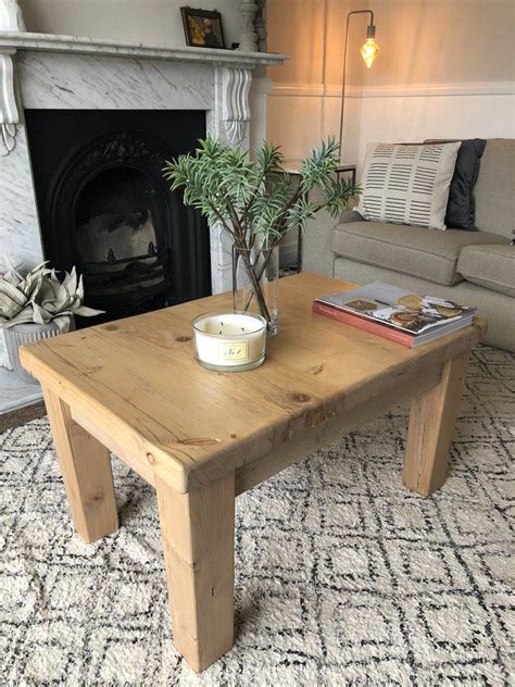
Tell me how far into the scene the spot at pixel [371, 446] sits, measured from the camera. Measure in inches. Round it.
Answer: 101 inches
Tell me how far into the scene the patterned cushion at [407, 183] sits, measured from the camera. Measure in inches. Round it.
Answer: 134 inches
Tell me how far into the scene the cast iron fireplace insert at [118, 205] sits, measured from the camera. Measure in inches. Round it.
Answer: 134 inches
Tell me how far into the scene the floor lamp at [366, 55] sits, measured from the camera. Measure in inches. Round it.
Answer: 157 inches
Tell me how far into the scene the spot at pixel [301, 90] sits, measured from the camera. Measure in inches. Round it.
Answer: 164 inches
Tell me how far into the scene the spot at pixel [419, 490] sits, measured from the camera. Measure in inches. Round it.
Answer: 94 inches
